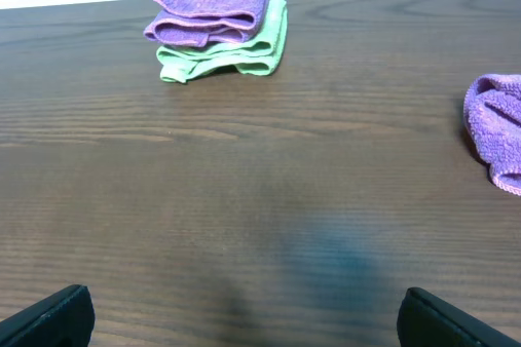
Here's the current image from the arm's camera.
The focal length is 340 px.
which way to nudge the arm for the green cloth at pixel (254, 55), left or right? Right
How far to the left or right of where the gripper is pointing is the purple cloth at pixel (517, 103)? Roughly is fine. Right: 8 in
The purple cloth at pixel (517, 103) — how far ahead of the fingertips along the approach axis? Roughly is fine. ~7 in
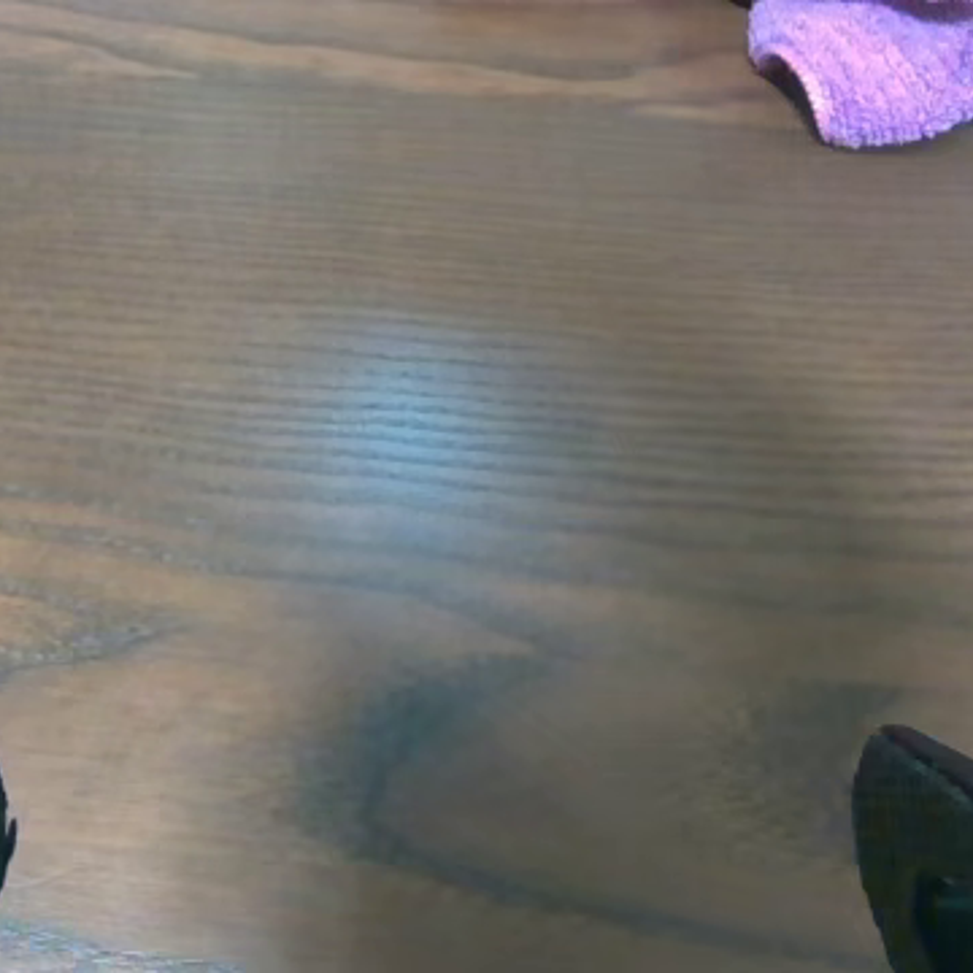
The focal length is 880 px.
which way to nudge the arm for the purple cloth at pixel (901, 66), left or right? Right
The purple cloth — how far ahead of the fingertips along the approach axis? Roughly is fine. ~9 in
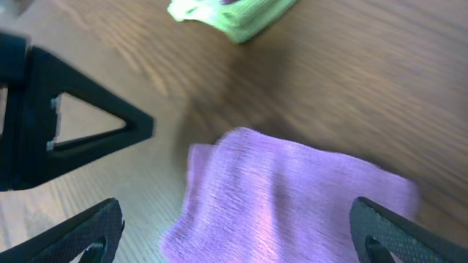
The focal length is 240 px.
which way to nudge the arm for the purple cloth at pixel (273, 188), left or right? Right
